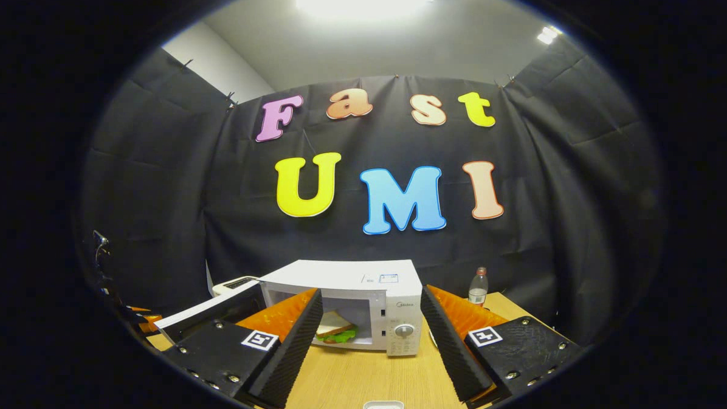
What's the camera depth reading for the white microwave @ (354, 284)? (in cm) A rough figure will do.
41 cm.

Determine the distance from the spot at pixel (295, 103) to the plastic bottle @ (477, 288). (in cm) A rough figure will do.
126 cm.

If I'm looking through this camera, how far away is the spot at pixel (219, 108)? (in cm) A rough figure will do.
91 cm.

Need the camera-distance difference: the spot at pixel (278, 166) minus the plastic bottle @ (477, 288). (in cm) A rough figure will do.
37 cm.

